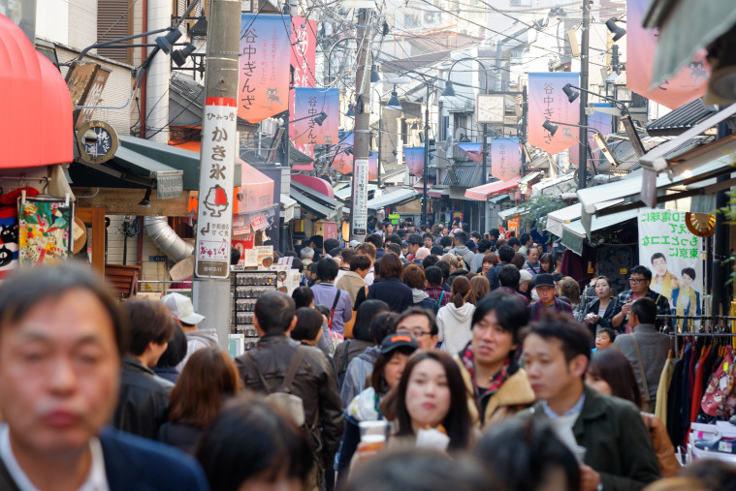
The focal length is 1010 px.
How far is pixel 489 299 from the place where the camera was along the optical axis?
5478 mm

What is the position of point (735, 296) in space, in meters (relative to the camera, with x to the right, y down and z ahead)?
(4.30, 0.60, 11.79)

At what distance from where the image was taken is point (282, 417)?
11.0ft

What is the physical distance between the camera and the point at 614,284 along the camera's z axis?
1921cm

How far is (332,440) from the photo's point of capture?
21.9 feet

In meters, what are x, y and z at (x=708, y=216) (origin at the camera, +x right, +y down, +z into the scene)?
(4.18, -0.36, 12.35)

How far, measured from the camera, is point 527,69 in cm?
5721

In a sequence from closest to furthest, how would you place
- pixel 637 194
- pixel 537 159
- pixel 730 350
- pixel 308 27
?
pixel 730 350 → pixel 637 194 → pixel 308 27 → pixel 537 159

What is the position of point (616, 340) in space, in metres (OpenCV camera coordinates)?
(2.38, 0.91, 9.70)

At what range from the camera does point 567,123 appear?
24470mm

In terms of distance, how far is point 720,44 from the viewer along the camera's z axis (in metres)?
4.39

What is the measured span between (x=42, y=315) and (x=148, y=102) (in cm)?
1576

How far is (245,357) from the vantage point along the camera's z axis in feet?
21.6

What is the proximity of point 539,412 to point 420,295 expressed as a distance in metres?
7.53

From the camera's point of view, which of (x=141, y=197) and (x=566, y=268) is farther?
(x=566, y=268)

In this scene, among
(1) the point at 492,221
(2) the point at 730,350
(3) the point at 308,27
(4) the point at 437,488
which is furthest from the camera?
(1) the point at 492,221

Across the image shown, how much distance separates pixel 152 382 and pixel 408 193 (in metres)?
50.3

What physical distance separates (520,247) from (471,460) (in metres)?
24.4

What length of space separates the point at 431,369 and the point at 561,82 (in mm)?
22078

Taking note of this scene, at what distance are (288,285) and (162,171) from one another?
335 cm

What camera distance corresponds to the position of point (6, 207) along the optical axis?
10.0 metres

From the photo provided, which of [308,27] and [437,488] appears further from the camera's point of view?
[308,27]

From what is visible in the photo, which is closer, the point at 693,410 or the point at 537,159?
the point at 693,410
